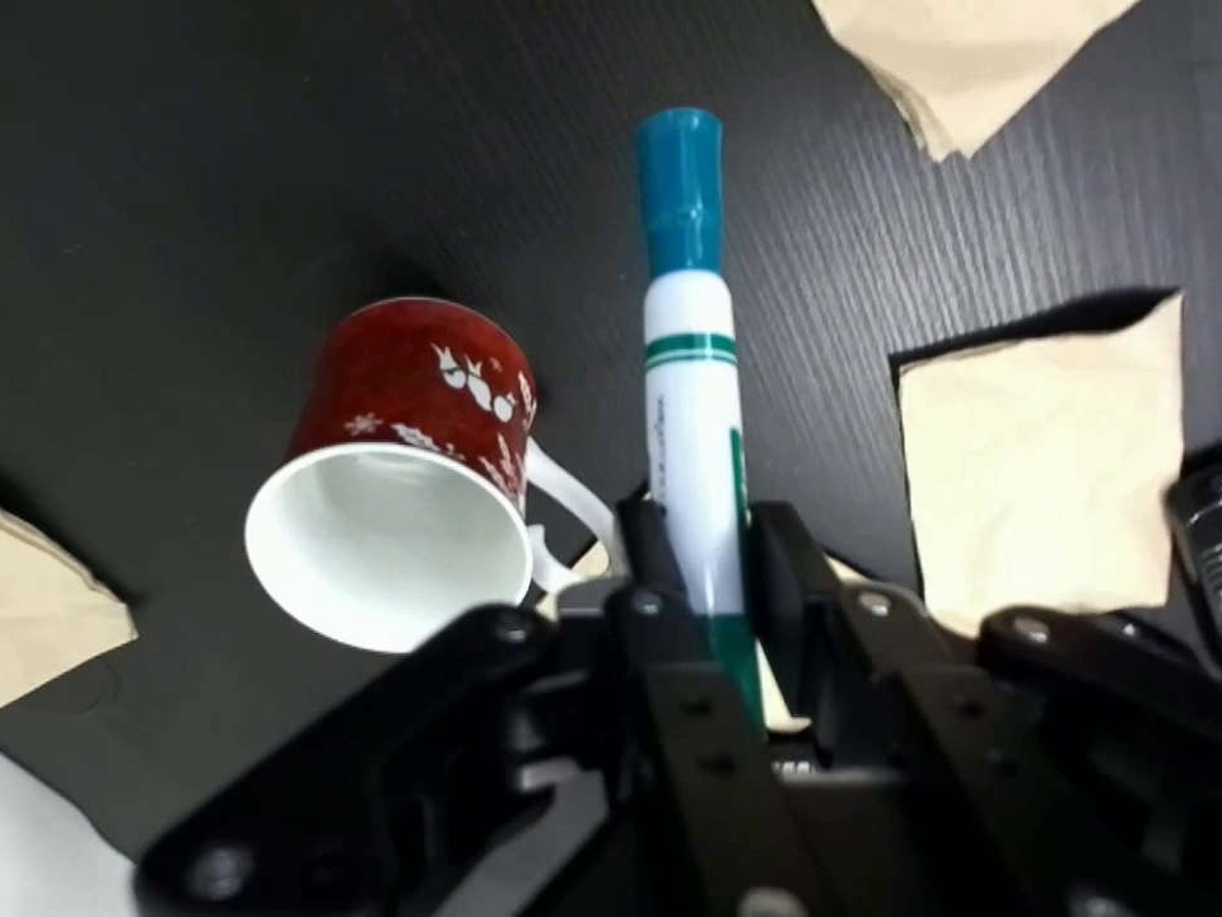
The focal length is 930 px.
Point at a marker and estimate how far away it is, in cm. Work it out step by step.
Location: (693, 377)
Edge pixels: (647, 420), (740, 414)
Size in the image = sqrt((740 - 647)**2 + (420 - 414)**2) = 93 px
Physical size ~ 1.7 cm
Distance from the camera = focal length * physical size / size in the image = 930 * 1.7 / 93 = 17.0 cm
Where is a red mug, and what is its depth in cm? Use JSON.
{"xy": [392, 543], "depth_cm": 36.8}
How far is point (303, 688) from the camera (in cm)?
50.5
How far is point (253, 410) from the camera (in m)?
0.391
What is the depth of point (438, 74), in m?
0.306
